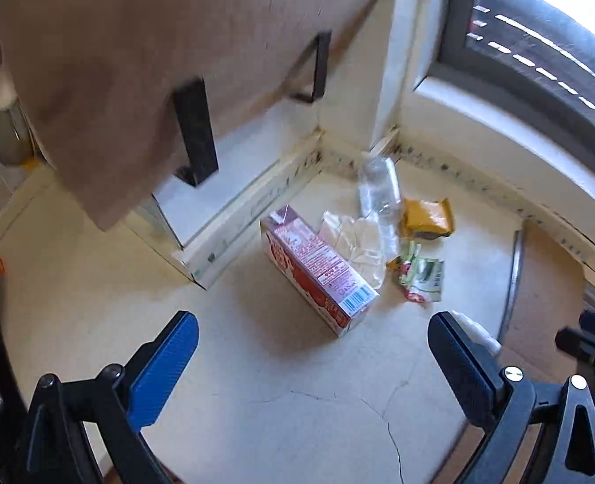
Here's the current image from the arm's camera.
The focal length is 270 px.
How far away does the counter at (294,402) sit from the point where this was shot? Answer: 0.226 m
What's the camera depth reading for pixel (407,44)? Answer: 0.275 m
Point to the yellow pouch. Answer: (427,218)
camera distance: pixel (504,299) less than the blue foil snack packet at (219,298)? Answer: no blue foil snack packet visible
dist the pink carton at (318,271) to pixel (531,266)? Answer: 0.320 m
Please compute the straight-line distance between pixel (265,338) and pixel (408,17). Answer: 0.414 m
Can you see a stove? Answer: no
